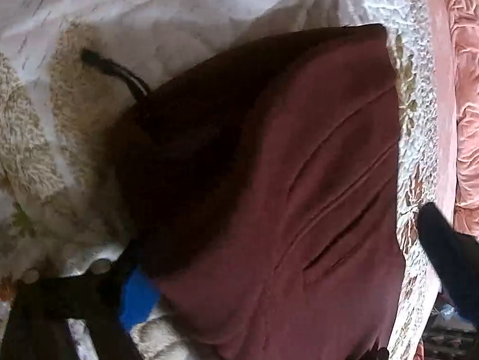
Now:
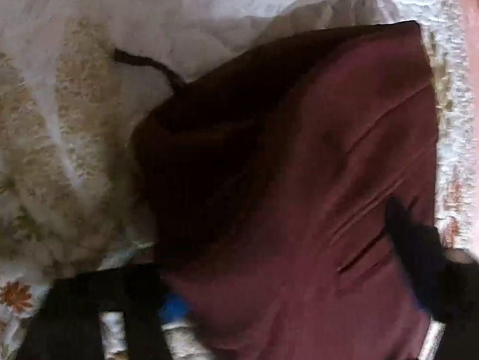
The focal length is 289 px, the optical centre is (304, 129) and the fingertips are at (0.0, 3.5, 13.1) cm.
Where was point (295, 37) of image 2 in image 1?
[271, 39]
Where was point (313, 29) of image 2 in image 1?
[288, 32]
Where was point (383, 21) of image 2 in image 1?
[352, 23]
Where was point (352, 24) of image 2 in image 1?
[324, 26]
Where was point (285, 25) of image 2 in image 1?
[263, 27]
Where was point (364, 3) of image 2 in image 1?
[336, 6]
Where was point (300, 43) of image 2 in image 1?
[274, 45]
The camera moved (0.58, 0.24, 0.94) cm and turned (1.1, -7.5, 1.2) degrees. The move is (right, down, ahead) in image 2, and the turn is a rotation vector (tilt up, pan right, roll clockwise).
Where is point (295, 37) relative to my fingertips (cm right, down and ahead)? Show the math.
In image 1: (271, 39)
Lens distortion: too large to triangulate
Depth ≈ 13.8 cm
Right of the camera = (x - centre x) · depth / focal length = (295 - 304) · 13.8 / 289 = -0.4 cm
Down from the camera = (y - centre y) · depth / focal length = (37 - 129) · 13.8 / 289 = -4.4 cm
From the fingertips = (right, down, depth) - fingertips = (-0.4, -4.4, 13.8) - (0.0, 3.5, 13.1) = (-0.4, -7.9, 0.7) cm
Between the fingers? no
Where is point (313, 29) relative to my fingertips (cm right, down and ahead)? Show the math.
In image 1: (288, 32)
Lens distortion: too large to triangulate
Depth ≈ 15.4 cm
Right of the camera ≈ 0.5 cm
Down from the camera ≈ -5.6 cm
From the fingertips = (right, down, depth) - fingertips = (0.5, -5.6, 15.4) - (0.0, 3.5, 13.1) = (0.5, -9.1, 2.3) cm
Between the fingers? no
